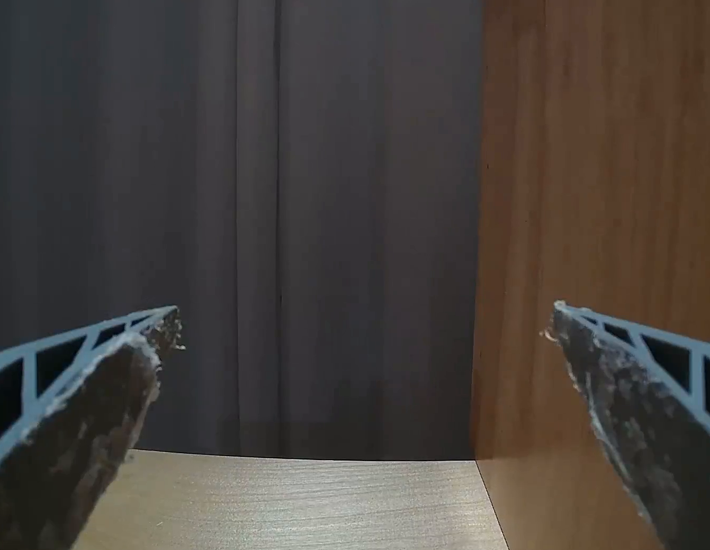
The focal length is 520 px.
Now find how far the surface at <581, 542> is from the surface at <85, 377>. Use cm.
23 centimetres
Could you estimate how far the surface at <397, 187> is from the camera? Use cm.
93 centimetres
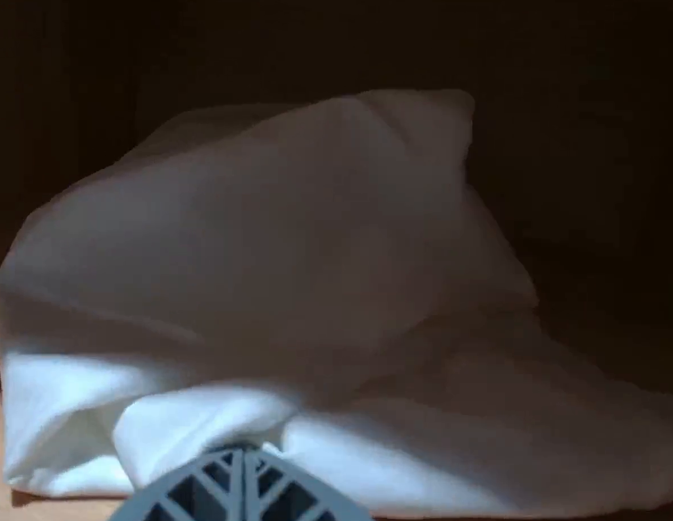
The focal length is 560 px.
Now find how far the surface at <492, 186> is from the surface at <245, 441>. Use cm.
31 centimetres
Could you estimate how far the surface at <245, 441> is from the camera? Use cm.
12 centimetres
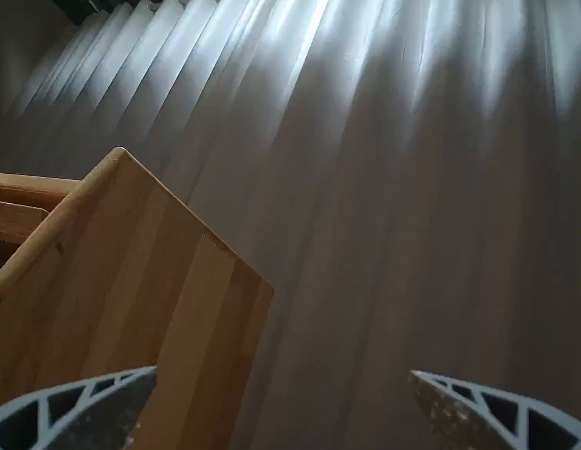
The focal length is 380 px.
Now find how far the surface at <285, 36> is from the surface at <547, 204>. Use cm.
121 centimetres
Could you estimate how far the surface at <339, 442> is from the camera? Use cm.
82 centimetres
